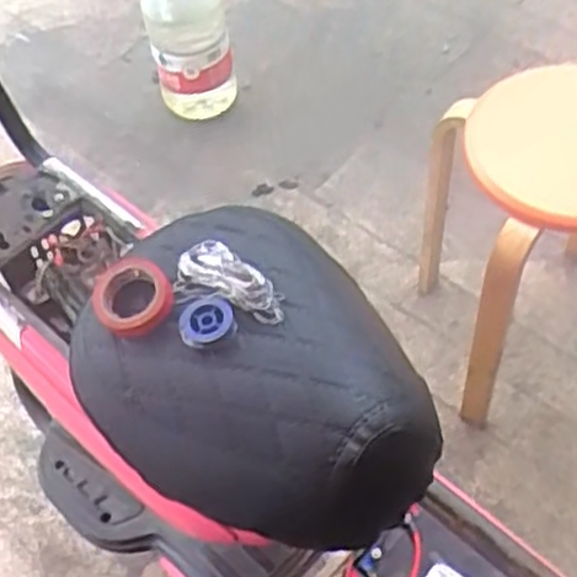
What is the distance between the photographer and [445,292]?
1528mm

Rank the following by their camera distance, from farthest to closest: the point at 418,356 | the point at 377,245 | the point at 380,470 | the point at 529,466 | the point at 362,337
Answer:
the point at 377,245 > the point at 418,356 > the point at 529,466 > the point at 362,337 > the point at 380,470

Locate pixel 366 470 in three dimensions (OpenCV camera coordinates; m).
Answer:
(0.051, 0.121, 0.571)

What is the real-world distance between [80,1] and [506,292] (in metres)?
1.647

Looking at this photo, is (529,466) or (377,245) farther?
(377,245)

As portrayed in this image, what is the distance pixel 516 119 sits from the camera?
1.241m

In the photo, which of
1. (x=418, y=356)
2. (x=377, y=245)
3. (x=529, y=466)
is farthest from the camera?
(x=377, y=245)

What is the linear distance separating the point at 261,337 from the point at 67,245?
0.368 meters

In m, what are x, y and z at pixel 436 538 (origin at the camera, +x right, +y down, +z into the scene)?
(0.162, 0.274, 0.934)

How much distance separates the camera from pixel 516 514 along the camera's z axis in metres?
1.281

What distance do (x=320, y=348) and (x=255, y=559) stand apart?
0.367 meters

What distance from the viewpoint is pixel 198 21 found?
1.839m

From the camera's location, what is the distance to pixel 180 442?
2.007 feet

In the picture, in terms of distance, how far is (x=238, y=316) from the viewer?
631 mm

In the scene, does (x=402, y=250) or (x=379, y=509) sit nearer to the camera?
(x=379, y=509)

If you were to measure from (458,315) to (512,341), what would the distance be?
0.103 m

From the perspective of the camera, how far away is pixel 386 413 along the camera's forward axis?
1.919 ft

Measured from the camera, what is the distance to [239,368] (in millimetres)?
614

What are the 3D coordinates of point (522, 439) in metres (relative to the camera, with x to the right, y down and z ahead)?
(0.372, 0.241, 1.361)

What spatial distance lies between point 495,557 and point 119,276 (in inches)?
20.81

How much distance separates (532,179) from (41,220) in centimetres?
75.5

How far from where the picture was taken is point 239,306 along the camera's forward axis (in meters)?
0.635

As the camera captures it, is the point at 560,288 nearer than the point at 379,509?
No
